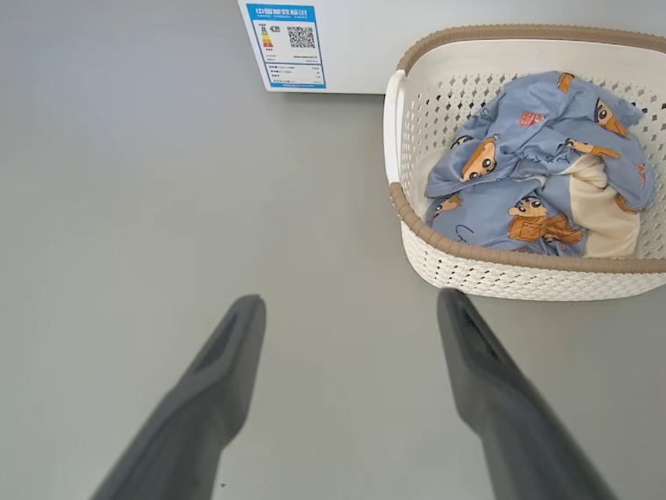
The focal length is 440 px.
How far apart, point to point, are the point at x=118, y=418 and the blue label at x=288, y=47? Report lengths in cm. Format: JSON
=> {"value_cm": 37.0}
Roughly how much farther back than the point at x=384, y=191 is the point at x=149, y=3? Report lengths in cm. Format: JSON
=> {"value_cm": 13.4}
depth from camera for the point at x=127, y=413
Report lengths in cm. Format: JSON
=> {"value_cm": 38.6}
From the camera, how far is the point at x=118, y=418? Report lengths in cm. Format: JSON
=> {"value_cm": 38.6}
